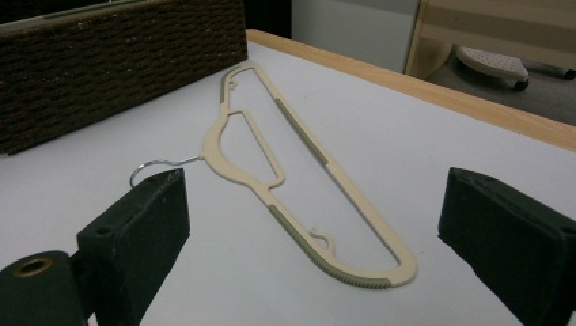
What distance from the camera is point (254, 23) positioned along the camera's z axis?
4.584ft

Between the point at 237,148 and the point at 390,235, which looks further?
the point at 237,148

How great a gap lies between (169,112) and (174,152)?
0.096 m

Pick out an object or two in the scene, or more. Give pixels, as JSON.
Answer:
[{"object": "hanger", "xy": [299, 163]}]

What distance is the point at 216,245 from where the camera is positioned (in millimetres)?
250

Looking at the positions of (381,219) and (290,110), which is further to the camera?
(290,110)

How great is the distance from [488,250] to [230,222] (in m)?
0.218

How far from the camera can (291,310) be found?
0.207 metres

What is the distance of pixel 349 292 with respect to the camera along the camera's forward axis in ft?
0.704

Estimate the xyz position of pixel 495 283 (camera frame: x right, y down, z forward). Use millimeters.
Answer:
(55, 32, 78)

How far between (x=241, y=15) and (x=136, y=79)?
7.71 inches

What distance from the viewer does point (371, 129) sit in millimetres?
361

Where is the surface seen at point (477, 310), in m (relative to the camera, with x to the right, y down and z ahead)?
(0.131, 0.101, 0.201)

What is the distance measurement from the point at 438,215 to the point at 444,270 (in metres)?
0.055

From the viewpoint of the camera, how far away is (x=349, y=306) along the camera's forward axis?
20.8cm

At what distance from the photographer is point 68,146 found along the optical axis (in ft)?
1.196

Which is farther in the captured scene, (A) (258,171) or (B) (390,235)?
(A) (258,171)

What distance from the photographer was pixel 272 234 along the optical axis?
0.838 ft
